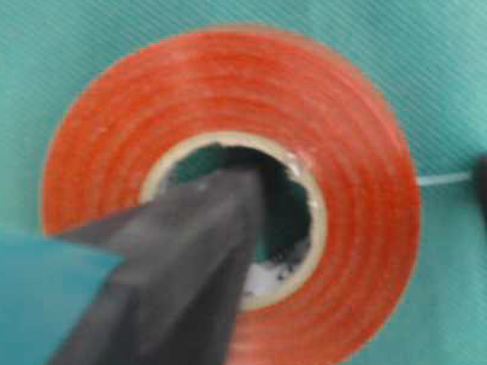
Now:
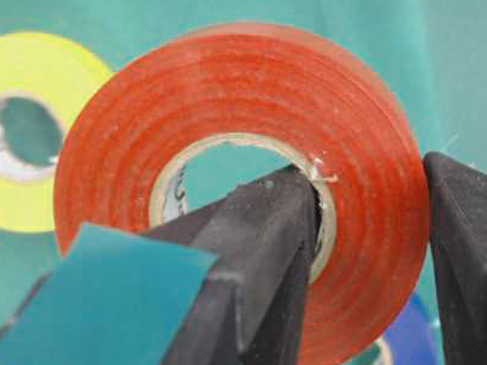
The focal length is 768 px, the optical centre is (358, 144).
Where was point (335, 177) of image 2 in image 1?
moved
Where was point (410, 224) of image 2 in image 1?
moved
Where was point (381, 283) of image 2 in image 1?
moved
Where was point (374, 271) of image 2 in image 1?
moved
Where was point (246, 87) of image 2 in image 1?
moved
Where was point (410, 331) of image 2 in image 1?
out of view
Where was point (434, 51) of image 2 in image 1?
out of view
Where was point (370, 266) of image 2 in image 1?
moved
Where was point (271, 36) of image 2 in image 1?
moved
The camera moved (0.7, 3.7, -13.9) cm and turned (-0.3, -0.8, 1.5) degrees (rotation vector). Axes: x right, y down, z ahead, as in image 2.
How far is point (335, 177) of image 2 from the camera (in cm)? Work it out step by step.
In image 1: it moved, so can't triangulate
Depth by eye ≈ 14.4 cm
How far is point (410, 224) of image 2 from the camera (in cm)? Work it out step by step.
In image 1: it moved, so can't triangulate
Depth by eye ≈ 14.8 cm
